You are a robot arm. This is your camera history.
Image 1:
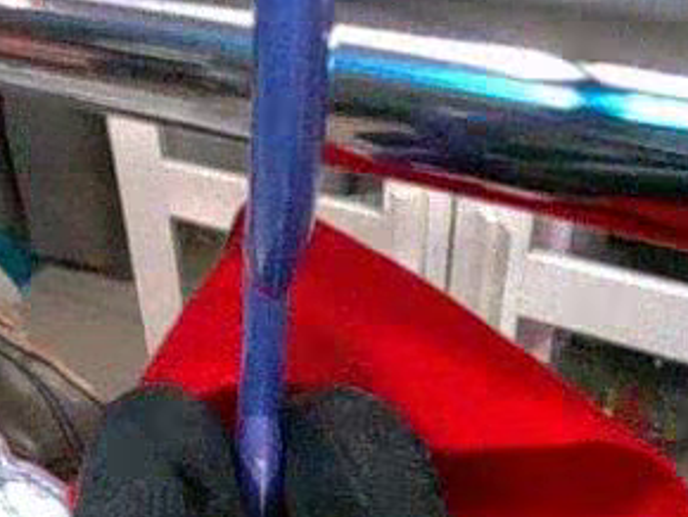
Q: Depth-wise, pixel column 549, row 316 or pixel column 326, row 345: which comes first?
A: Pixel column 326, row 345 sits closer.
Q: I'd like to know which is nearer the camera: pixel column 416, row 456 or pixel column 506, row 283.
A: I'd say pixel column 416, row 456.
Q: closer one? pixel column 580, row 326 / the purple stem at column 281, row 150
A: The purple stem at column 281, row 150 is closest.
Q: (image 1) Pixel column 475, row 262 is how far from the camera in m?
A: About 0.794 m.
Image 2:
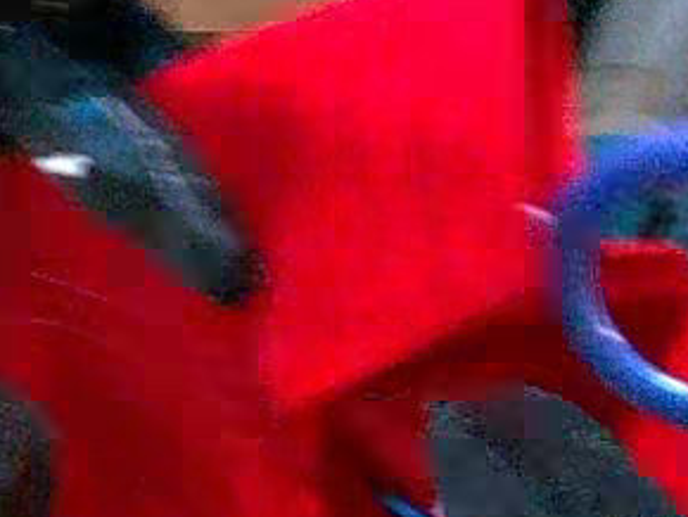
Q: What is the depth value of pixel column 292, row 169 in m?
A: Roughly 0.174 m.
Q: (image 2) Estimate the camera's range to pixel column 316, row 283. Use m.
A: That's 0.170 m.
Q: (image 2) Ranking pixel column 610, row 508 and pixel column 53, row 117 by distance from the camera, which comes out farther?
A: The more distant is pixel column 53, row 117.
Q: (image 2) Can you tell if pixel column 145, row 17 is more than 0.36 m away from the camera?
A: No
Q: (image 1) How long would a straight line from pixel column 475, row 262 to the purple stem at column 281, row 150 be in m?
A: Estimated: 0.731 m.
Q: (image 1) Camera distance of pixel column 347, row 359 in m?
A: About 0.121 m.
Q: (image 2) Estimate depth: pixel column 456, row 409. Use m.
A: About 0.098 m from the camera.
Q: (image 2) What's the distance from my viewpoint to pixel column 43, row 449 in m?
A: Looks like 0.085 m.
